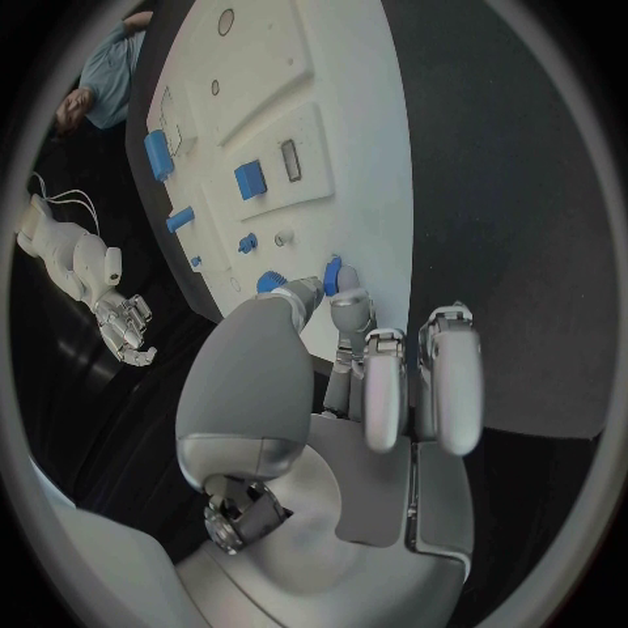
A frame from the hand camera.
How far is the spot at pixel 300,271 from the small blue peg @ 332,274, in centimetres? roughly 5.0 cm
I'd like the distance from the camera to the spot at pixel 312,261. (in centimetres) roughly 15.5 cm
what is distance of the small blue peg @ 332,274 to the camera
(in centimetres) roughly 12.9 cm
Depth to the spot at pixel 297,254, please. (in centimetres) roughly 15.9 cm
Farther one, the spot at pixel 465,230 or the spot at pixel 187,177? the spot at pixel 187,177
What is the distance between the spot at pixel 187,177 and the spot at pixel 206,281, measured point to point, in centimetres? roughly 18.4 cm
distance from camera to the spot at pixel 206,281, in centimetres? roughly 32.5 cm
